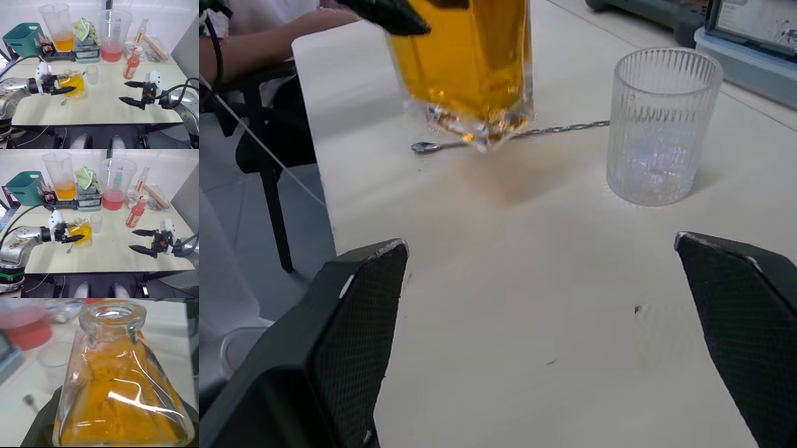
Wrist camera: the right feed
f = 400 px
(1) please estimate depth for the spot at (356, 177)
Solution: 0.353 m.
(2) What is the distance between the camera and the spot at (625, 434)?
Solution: 0.191 m.
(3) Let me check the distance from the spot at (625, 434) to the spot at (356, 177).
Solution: 0.287 m.
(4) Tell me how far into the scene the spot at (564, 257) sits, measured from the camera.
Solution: 0.270 m.
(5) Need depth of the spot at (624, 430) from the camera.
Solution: 0.192 m.
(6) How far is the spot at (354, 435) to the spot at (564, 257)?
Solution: 0.213 m.
